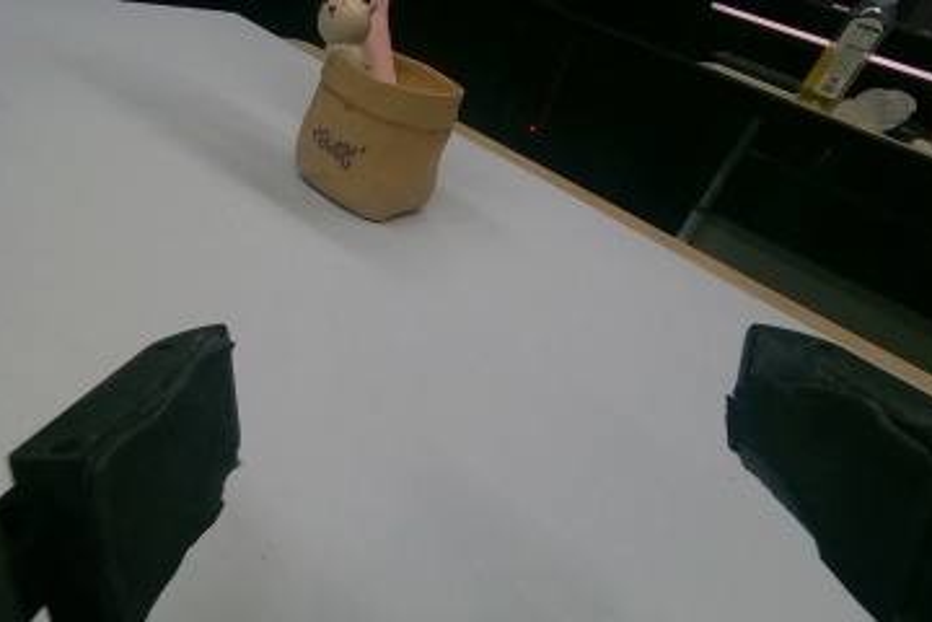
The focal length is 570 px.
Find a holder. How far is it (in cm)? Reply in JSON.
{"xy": [376, 117], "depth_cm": 29.0}
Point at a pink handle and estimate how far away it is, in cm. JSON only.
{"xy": [381, 42], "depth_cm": 30.7}
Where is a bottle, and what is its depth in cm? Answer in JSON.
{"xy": [842, 47], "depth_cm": 104.8}
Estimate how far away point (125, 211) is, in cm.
25.9
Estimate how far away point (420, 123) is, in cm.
29.5
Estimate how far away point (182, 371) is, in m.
0.074
